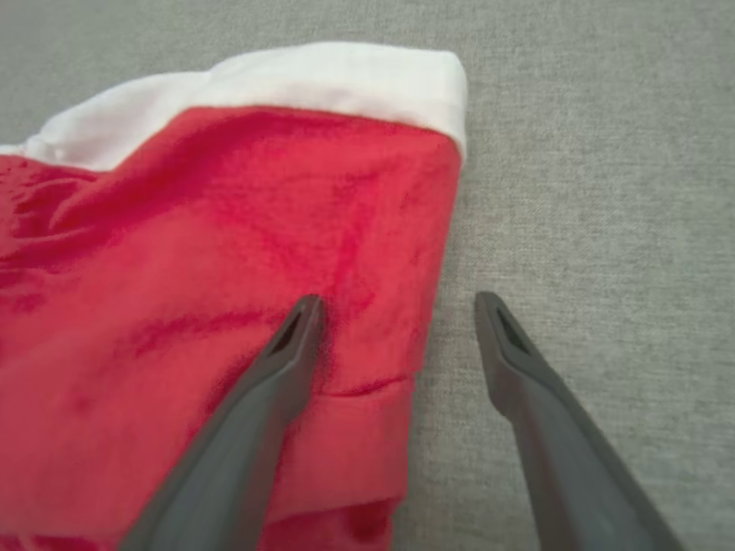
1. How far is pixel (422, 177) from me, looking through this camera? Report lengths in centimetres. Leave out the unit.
9.9
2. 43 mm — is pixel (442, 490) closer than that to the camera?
No.
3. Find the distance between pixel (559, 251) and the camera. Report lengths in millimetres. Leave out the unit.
110
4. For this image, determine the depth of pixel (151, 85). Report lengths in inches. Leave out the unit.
4.5
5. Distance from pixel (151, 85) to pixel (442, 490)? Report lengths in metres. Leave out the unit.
0.144
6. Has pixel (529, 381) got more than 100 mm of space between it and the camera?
No.
